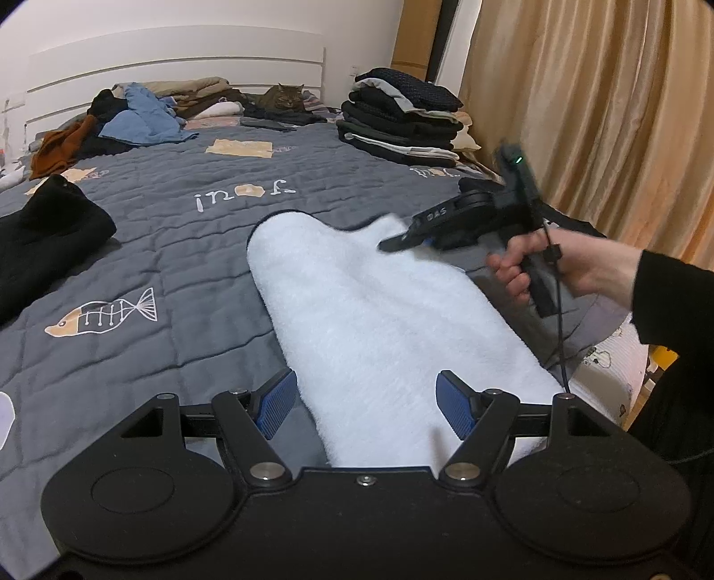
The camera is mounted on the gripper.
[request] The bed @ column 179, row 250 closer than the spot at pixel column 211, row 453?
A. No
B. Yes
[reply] A
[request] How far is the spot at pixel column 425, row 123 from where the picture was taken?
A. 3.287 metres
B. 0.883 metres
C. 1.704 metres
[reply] B
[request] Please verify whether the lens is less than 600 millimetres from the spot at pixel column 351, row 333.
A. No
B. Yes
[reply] B
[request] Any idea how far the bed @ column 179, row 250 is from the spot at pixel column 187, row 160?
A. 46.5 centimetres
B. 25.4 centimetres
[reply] A
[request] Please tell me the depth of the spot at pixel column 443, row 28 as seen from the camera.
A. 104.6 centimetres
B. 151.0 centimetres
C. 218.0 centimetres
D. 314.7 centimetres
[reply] B
